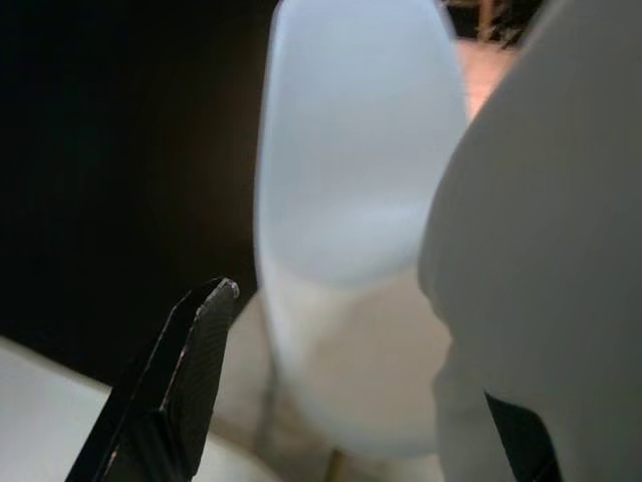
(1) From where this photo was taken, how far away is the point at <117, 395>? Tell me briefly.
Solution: 7.3 centimetres.
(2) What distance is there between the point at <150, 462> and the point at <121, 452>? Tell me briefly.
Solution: Around 0.9 centimetres, point to point.
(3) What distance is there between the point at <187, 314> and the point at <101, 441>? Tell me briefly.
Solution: The distance is about 2.7 centimetres.
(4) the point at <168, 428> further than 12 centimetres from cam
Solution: No
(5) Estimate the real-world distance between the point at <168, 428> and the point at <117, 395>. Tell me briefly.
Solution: They're about 1.1 centimetres apart.
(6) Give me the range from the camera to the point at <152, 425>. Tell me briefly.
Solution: I'd say 6.9 centimetres.
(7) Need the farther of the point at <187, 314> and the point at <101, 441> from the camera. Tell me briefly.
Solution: I'd go with the point at <187, 314>.
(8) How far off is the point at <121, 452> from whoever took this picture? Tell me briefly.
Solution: 6.6 centimetres from the camera.
